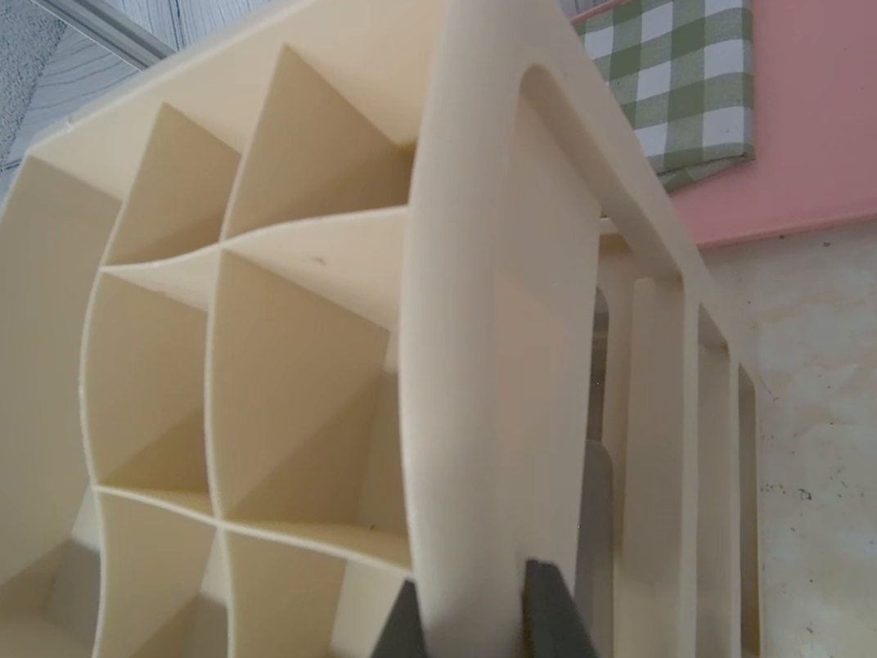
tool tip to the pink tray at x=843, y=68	13.9 inches
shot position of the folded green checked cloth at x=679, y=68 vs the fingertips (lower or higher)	Higher
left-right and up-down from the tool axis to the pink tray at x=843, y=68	Right: 8.3 inches, then up: 1.5 inches
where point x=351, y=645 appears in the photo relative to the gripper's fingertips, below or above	Below
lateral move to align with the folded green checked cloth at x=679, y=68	Right: 5.1 inches
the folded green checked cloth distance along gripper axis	13.1 inches
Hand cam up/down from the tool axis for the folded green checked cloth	Up
